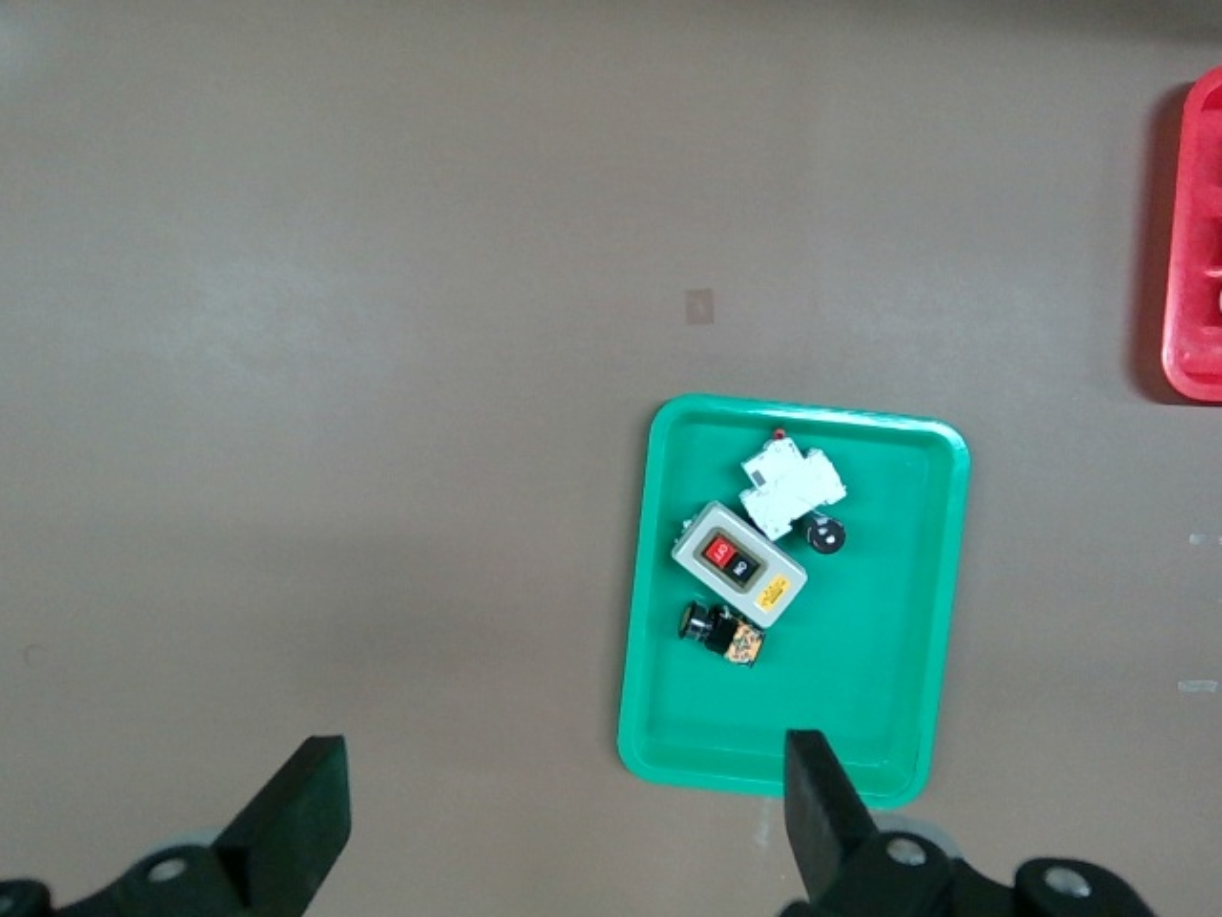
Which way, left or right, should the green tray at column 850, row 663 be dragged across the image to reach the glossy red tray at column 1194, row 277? right
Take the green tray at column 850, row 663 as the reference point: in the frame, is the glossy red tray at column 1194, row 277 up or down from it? up
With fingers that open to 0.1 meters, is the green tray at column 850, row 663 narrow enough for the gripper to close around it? no
